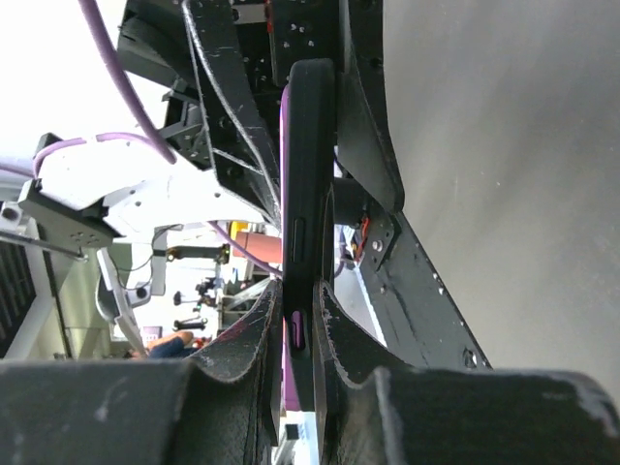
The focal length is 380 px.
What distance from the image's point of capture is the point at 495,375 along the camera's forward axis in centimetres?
3.4

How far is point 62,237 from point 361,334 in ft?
1.572

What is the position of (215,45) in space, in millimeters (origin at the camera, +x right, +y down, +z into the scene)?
(-46, -93, 183)

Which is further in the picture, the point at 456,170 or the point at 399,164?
the point at 399,164

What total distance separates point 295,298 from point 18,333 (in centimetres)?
476.0

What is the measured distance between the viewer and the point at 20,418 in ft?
0.101

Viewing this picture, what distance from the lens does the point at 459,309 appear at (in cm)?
31.9

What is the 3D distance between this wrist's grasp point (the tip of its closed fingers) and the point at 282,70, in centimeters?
12.8

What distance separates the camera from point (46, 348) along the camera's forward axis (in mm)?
4082

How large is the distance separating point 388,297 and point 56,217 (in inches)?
14.98

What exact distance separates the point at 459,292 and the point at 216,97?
0.805 feet

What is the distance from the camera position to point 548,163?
0.807 feet

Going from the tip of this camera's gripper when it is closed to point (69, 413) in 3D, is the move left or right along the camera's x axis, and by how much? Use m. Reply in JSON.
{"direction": "left", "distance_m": 0.016}

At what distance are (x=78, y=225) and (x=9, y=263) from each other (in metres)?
4.008

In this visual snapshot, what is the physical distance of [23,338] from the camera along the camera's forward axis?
147.55 inches

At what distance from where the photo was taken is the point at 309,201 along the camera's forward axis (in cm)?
12.7

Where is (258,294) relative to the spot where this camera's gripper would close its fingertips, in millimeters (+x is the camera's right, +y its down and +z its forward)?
(-401, 436, 2827)

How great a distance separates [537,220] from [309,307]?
0.193m

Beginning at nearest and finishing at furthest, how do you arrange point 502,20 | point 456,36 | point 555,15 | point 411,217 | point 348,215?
1. point 555,15
2. point 502,20
3. point 456,36
4. point 411,217
5. point 348,215

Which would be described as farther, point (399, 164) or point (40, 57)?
point (40, 57)

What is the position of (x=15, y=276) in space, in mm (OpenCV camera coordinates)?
(-2843, 394, 3616)

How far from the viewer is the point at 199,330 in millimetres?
2915

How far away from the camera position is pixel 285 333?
143 millimetres

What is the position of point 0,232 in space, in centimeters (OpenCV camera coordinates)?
(-58.5, -0.7, 70.9)

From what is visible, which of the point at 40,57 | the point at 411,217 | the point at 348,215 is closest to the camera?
the point at 411,217

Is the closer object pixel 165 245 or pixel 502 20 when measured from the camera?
pixel 502 20

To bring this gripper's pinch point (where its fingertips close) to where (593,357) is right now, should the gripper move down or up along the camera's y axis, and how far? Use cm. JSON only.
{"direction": "down", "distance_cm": 4.8}
